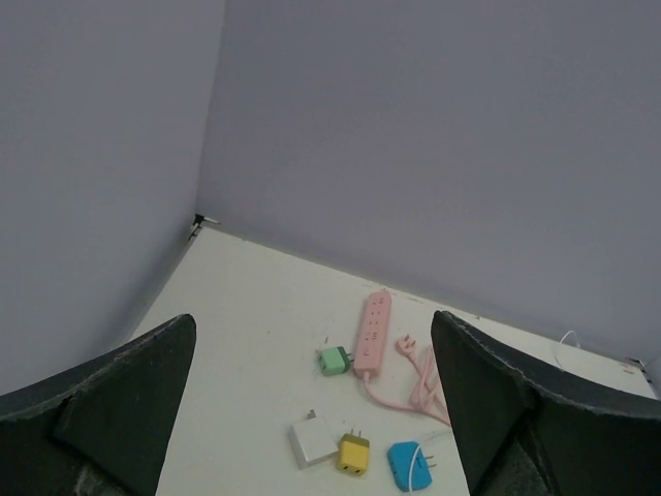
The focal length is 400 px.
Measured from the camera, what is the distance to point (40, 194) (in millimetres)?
370

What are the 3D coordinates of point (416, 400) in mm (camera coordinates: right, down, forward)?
(139, 261, 702)

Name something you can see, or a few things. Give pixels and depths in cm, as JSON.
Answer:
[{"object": "strip", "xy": [374, 331], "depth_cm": 75.1}, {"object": "adapter", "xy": [335, 360], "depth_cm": 68.4}]

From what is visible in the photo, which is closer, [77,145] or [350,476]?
[77,145]

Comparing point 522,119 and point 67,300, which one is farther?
point 522,119

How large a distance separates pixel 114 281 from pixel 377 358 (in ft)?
1.437

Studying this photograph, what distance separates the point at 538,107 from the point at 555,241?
11.49 inches

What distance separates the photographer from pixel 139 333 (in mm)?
635

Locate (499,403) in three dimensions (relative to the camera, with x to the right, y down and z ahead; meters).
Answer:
(0.037, 0.034, 0.091)

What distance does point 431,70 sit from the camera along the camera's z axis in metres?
0.666

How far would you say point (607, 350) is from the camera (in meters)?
0.995

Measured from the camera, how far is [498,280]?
2.991 ft

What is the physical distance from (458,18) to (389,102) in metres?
0.164

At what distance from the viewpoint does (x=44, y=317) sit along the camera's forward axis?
44.6 cm

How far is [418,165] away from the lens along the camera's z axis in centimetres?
77.0

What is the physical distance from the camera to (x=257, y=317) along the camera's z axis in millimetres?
731

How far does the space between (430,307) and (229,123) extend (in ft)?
1.876

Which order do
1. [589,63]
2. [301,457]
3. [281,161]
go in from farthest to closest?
1. [281,161]
2. [589,63]
3. [301,457]
